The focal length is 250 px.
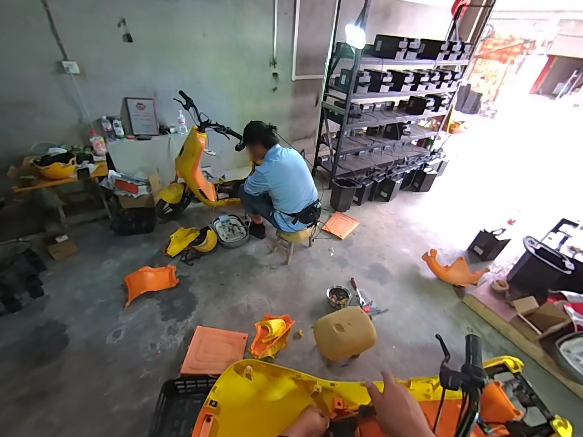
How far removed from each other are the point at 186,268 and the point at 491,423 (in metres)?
1.93

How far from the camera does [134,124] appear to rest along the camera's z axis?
2.26 meters

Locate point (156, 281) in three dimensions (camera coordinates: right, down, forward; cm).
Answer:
(-95.5, 44.8, 176.7)

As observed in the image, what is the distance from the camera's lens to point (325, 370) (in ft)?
4.91

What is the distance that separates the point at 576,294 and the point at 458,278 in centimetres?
67.5

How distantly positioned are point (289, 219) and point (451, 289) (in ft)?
4.60

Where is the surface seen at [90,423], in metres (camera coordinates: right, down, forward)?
(-0.959, 0.983, 1.196)

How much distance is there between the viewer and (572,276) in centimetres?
172.4

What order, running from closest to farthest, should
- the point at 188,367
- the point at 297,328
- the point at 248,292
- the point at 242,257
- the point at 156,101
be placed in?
1. the point at 188,367
2. the point at 297,328
3. the point at 248,292
4. the point at 242,257
5. the point at 156,101

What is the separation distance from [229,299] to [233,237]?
0.56m

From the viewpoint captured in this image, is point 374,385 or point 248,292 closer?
point 374,385

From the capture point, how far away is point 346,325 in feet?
4.55

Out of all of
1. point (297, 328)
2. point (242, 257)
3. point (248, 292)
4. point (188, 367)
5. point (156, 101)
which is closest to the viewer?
point (188, 367)

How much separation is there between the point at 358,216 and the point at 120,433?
7.901ft

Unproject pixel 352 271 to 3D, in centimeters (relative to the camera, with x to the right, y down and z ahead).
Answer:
(48.7, 42.7, 201.4)

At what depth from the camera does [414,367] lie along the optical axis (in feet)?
5.17

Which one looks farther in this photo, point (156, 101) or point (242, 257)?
point (156, 101)

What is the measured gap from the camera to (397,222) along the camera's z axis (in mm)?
2579

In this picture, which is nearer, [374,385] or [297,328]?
[374,385]

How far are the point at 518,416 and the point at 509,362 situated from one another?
242 mm

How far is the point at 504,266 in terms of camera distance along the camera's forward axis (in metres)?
2.16

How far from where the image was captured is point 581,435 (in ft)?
4.42

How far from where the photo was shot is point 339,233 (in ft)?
7.78
